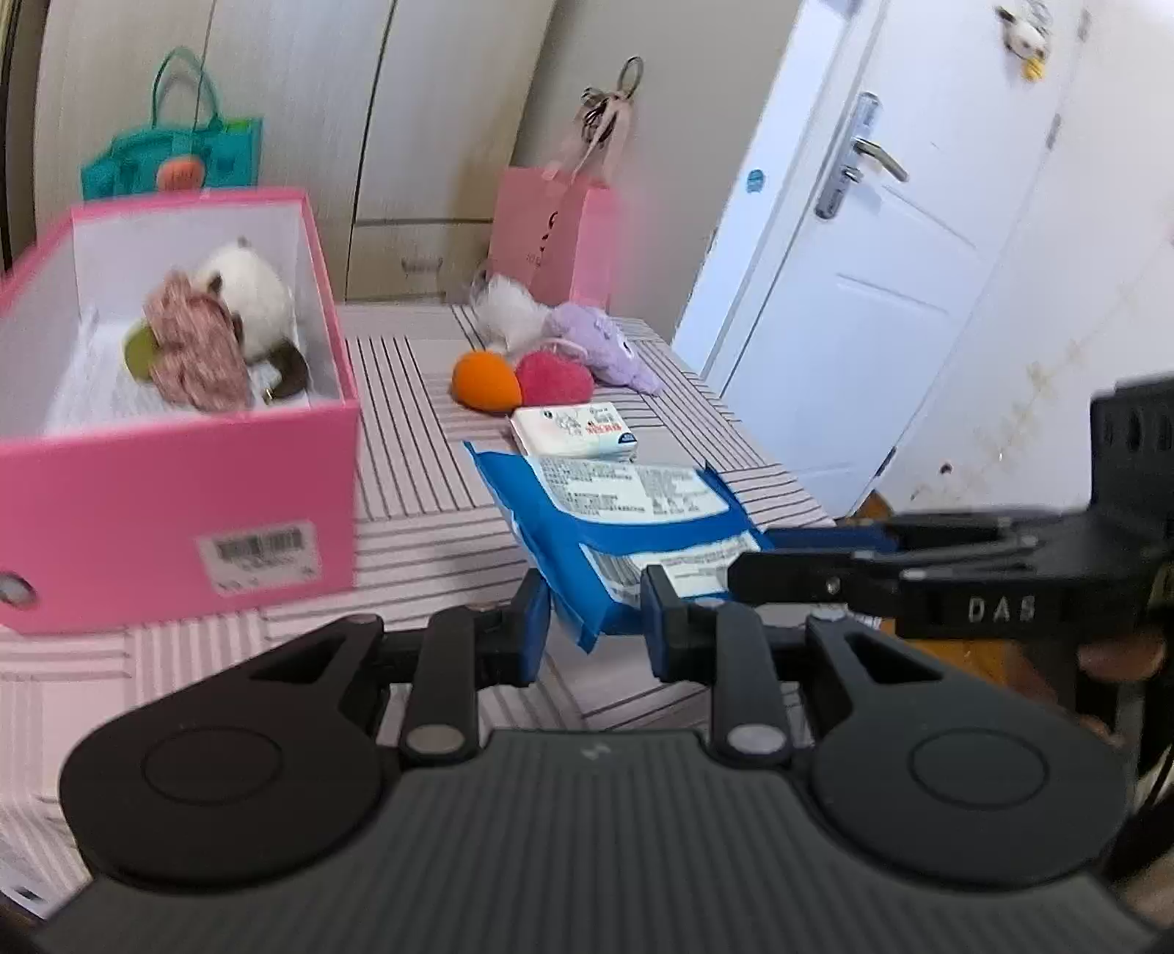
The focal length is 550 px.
In the real world, how wide is the orange sponge seen at (486, 385)? Use mm. No need to be exact. Return JSON. -> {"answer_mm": 48}
Who's closer to the camera, the orange sponge seen at (486, 385) or the teal bag? Return JSON. -> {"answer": "orange sponge"}
distance from camera to the blue wipes packet? Use mm. No need to be exact. Return JSON. -> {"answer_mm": 179}
